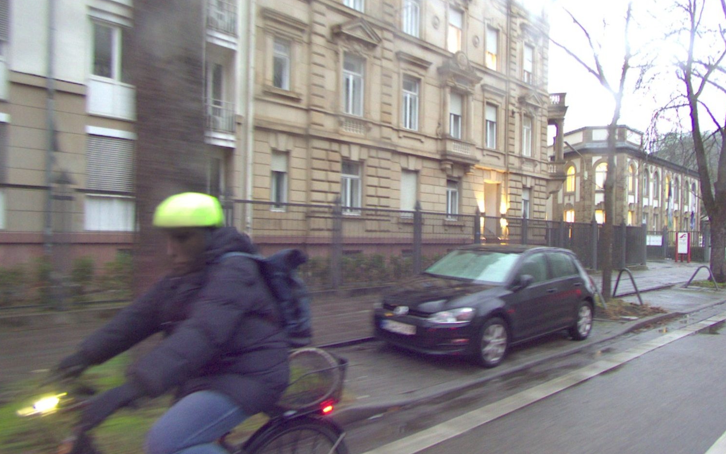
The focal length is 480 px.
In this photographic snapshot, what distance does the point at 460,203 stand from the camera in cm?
2285

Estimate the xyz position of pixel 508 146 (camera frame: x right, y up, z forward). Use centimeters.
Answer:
(761, 404, 2503)

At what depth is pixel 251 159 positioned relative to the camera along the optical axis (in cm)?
1562

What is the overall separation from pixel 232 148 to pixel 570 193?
30.9 metres

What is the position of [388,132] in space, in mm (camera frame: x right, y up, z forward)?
(1049, 3619, 19282)

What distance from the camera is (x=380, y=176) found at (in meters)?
19.0

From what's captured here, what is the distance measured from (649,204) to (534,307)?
38455 mm

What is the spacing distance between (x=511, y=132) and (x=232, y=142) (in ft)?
51.0

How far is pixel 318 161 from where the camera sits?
1706 cm

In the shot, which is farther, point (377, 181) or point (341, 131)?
point (377, 181)

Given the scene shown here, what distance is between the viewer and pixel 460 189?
22838mm

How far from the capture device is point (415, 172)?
20889mm

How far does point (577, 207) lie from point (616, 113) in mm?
29613

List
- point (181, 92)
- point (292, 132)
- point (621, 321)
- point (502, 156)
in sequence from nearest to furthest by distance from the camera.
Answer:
1. point (181, 92)
2. point (621, 321)
3. point (292, 132)
4. point (502, 156)

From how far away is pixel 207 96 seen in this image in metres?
4.00

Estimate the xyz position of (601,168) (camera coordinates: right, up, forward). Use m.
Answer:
(18.11, 4.31, 36.13)

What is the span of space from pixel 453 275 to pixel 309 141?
1123 centimetres

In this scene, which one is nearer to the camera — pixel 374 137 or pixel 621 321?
pixel 621 321

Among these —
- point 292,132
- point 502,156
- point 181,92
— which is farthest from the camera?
point 502,156

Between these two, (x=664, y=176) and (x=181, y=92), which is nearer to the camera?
(x=181, y=92)

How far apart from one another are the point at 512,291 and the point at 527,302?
0.25 metres

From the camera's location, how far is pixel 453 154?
70.2 ft

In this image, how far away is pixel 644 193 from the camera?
37.5 meters
